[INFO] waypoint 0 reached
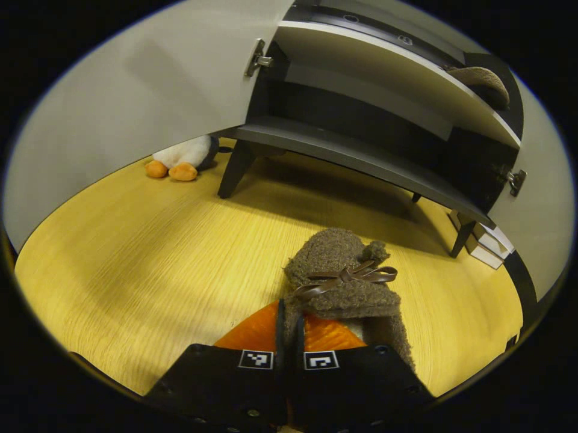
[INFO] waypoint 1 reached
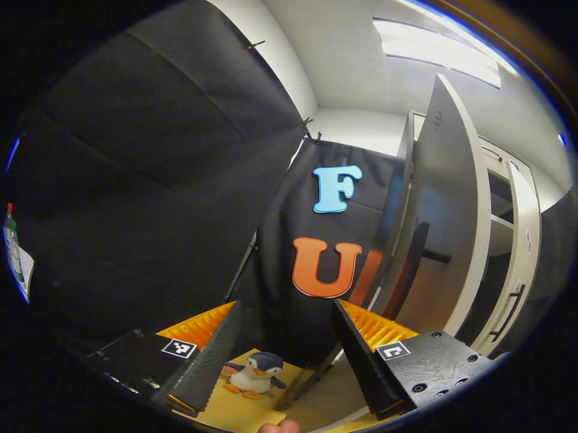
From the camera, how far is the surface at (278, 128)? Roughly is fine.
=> Looks like 94cm.
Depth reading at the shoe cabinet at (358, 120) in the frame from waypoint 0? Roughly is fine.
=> It's roughly 40cm from the lens.
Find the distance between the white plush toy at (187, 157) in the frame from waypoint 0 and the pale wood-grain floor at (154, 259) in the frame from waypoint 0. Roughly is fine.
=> Around 21cm, point to point.
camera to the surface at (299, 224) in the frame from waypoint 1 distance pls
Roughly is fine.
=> The depth is 97cm.
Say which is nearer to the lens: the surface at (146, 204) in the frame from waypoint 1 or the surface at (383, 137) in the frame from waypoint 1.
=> The surface at (146, 204) in the frame from waypoint 1 is nearer the lens.
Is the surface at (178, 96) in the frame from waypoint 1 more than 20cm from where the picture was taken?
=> Yes.
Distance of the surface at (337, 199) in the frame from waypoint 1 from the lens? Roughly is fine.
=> Roughly 102cm.
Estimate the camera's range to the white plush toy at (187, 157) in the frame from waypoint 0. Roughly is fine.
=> The camera is 29cm from the white plush toy at (187, 157) in the frame from waypoint 0.
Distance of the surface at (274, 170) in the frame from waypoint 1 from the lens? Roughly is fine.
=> I'd estimate 101cm.
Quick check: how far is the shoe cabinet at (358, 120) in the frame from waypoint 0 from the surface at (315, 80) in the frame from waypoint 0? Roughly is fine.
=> Somewhere around 16cm.
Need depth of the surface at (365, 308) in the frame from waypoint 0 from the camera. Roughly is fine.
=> 10cm.
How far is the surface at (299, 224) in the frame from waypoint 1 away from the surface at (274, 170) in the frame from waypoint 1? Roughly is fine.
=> Looks like 36cm.
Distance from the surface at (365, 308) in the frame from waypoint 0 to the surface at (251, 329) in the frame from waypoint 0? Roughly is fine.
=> roughly 7cm
